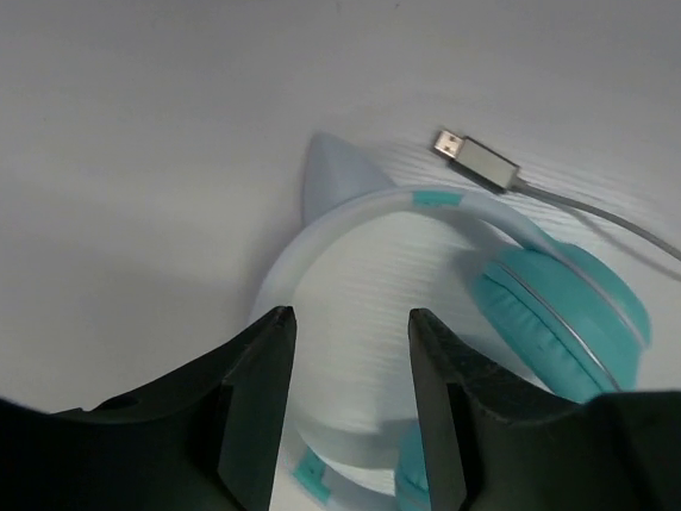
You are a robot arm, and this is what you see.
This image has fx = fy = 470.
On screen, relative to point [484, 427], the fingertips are higher.
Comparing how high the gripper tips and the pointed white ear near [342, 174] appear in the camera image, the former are lower.
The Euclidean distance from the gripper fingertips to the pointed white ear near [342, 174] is 11.5 cm.
